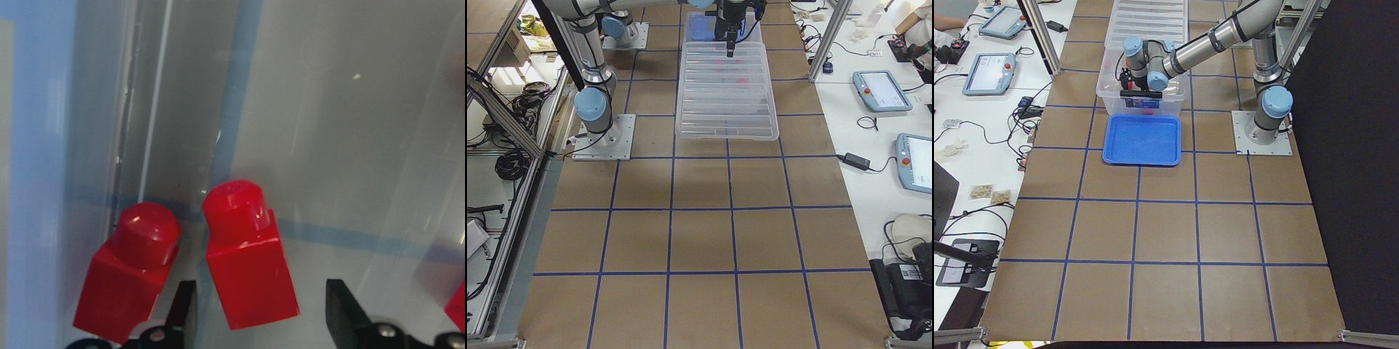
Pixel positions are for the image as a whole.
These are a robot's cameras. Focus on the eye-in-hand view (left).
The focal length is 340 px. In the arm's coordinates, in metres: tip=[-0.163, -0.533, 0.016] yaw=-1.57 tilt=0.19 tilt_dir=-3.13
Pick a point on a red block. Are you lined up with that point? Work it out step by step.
Red block: pixel (250, 272)
Going straight down, the gripper lands at: (260, 296)
Error right in the image: about -0.006 m
Error up in the image: about 0.024 m
Image right, in the arm's axes = (cos(yaw), sin(yaw)) = (cos(-1.57), sin(-1.57)) = (0.001, -1.000)
Image up, in the arm's axes = (-sin(yaw), cos(yaw)) = (1.000, 0.001)
Move = error right * image right + error up * image up = -0.006 * (0.001, -1.000) + 0.024 * (1.000, 0.001) = (0.024, 0.006) m
New position = tip + move = (-0.163, -0.533) + (0.024, 0.006) = (-0.139, -0.527) m
Length of the move = sqrt(0.024^2 + 0.006^2) = 0.025 m
Lined up (within 0.02 m)? 0.025 >= 0.02, so no
